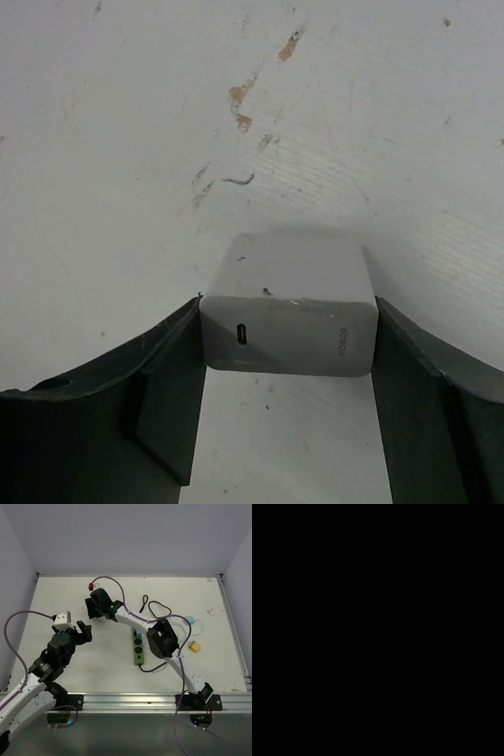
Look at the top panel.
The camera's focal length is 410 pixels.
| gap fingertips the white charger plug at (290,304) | 25 mm |
